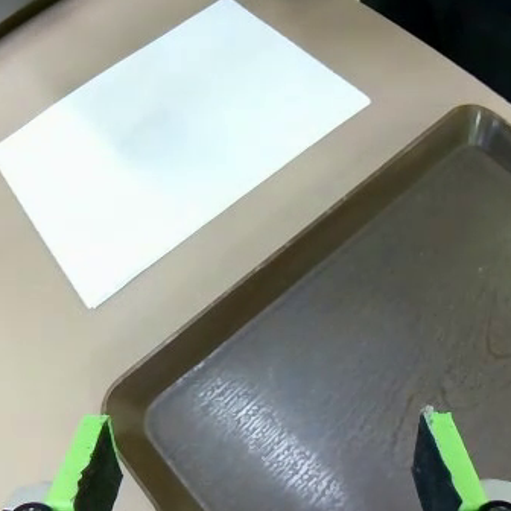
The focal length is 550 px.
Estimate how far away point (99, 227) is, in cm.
46.7
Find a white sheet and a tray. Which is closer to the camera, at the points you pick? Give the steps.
White sheet: pixel (171, 136), depth ≈ 49.4 cm
Tray: pixel (475, 297), depth ≈ 37.2 cm
Depths: 37.2 < 49.4
Closer: tray
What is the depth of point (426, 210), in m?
0.407
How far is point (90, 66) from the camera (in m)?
0.560
